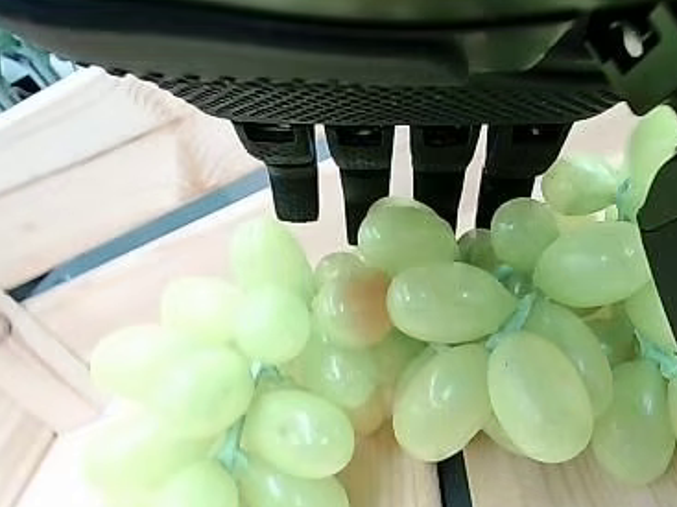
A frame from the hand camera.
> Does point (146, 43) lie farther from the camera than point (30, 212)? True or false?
False
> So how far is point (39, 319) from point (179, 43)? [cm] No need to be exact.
About 25 cm
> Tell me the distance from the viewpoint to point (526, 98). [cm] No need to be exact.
About 8 cm
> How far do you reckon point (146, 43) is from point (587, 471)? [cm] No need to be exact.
About 13 cm
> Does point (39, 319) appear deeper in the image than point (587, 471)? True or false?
True
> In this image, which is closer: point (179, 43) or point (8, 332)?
Point (179, 43)
